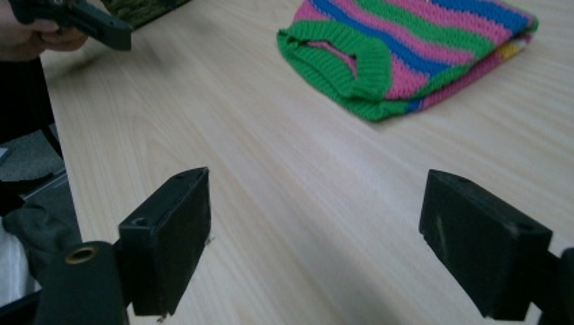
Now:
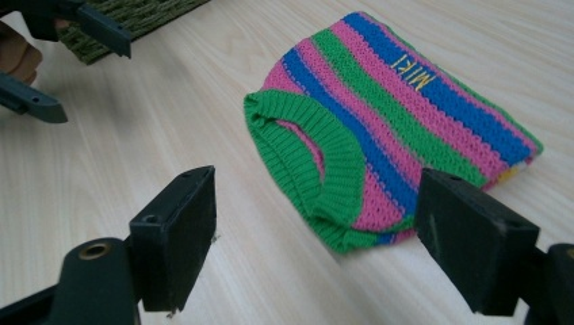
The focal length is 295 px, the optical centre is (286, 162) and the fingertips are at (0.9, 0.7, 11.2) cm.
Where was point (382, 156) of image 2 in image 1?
[404, 48]
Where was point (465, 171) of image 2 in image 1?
[476, 41]
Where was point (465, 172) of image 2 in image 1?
[476, 42]
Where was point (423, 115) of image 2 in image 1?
[435, 16]
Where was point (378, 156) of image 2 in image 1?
[401, 48]
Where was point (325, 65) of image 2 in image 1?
out of view
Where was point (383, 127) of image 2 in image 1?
[402, 31]
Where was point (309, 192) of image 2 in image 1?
[344, 85]
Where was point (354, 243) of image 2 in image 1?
[389, 108]
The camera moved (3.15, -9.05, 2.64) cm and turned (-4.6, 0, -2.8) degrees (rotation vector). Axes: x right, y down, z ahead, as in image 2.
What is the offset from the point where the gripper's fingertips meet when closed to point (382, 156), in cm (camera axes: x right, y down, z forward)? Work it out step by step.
Same point in image 1: (404, 48)
Lens distortion: small
Corrected for the turn = (404, 48) rotated by (4.6, 0, 2.8) degrees = (414, 26)
Shift in y = 26 - 156 = -130 px
Pixels from centre = 26 - 162 = -136 px
Depth = (focal length · move down - pixels from centre · move ahead) / shift = (295 · (-9.05) - (-136) · 2.64) / (-130) = (-2669.75 - (-359.04)) / (-130) = -2310.71 / (-130) = 17.8 cm
Right of the camera = (x - centre x) · depth / focal length = (382 - 286) · 17.8 / 295 = 5.8 cm
Down from the camera = (y - centre y) · depth / focal length = (156 - 162) · 17.8 / 295 = -0.4 cm
From the fingertips = (right, down, depth) - fingertips = (5.8, -0.4, 17.8) - (0.9, 0.7, 11.2) = (4.9, -1.1, 6.6) cm
Between the fingers? no
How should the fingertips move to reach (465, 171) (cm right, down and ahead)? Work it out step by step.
Same point in image 1: (476, 41)
Lens distortion: small
Corrected for the turn = (476, 41) rotated by (4.6, 0, 2.8) degrees = (489, 22)
Shift in y = 22 - 171 = -149 px
Pixels from centre = 22 - 162 = -140 px
Depth = (focal length · move down - pixels from centre · move ahead) / shift = (295 · (-9.05) - (-140) · 2.64) / (-149) = (-2669.75 - (-369.6)) / (-149) = -2300.15 / (-149) = 15.4 cm
Right of the camera = (x - centre x) · depth / focal length = (465 - 286) · 15.4 / 295 = 9.3 cm
Down from the camera = (y - centre y) · depth / focal length = (171 - 162) · 15.4 / 295 = 0.5 cm
From the fingertips = (right, down, depth) - fingertips = (9.3, 0.5, 15.4) - (0.9, 0.7, 11.2) = (8.4, -0.2, 4.2) cm
Between the fingers? no
